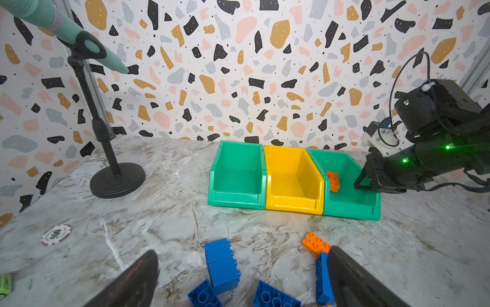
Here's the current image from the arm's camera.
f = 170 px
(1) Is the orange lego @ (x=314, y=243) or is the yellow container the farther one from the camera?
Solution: The yellow container is deeper.
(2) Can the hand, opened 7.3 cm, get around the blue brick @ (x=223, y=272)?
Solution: yep
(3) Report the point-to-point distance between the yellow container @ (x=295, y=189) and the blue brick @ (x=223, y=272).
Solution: About 27.5 cm apart.
